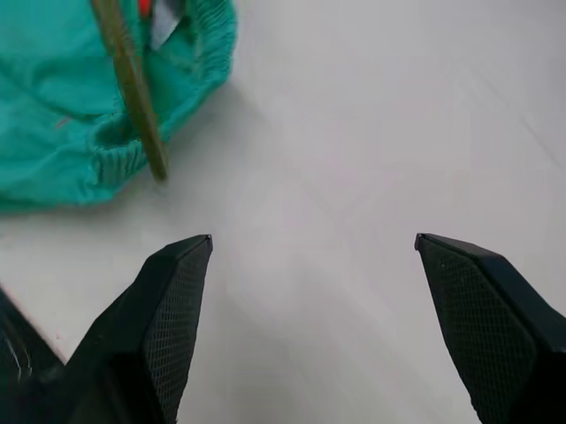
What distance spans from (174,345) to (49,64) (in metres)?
0.15

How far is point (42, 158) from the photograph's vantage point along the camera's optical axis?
0.472 feet

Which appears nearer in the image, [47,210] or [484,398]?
[484,398]

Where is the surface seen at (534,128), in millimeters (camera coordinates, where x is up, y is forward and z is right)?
(80, 326, 239)

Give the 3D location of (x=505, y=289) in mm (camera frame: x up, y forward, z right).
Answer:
(-15, 66, 42)

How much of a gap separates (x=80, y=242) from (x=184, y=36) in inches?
4.67

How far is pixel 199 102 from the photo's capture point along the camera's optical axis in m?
0.17

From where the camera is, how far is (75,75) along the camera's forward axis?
0.16m

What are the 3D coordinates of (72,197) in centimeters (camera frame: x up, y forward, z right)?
(0.6, 14.0, -8.4)

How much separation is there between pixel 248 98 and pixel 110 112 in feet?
0.25

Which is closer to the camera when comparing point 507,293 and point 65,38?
point 507,293

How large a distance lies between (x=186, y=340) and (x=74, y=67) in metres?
0.15

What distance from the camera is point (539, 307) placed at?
62 millimetres

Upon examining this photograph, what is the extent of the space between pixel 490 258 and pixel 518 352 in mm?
20

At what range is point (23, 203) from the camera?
0.467 ft

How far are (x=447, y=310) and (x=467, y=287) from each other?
0.01m

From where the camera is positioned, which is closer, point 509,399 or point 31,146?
point 509,399

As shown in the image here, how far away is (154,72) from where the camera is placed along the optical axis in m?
0.18

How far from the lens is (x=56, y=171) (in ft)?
0.46

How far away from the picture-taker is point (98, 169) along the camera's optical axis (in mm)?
142

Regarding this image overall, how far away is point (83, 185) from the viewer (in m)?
0.14
